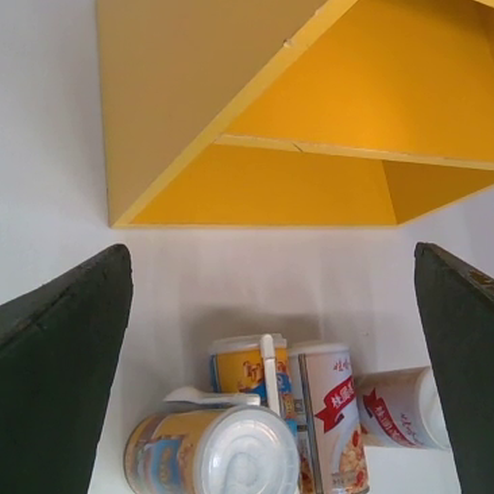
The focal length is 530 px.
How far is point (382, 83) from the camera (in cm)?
40.8
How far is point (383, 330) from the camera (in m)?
0.573
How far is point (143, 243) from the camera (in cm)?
46.2
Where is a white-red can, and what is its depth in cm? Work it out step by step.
Location: (334, 467)
Edge pixels: (296, 424), (358, 418)
Apparent size = √((358 - 296)² + (424 - 418)²) = 62 px
Real size ≈ 5.3 cm
Depth = focal length · real size / apparent size = 530 · 5.3 / 62 = 45.3 cm
